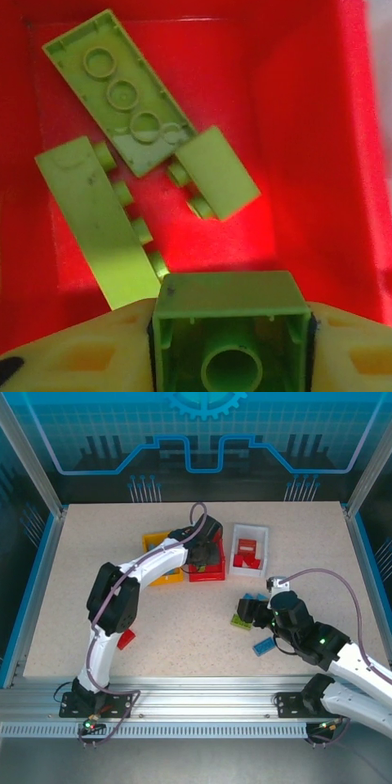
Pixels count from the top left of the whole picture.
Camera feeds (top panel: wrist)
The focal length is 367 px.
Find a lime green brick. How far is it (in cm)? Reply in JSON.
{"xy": [227, 314], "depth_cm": 7.5}
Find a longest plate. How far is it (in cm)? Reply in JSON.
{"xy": [126, 104], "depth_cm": 15.1}
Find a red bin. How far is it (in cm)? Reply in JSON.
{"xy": [331, 150], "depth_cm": 11.7}
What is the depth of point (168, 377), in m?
0.078
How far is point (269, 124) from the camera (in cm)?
16.1
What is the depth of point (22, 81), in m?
0.136
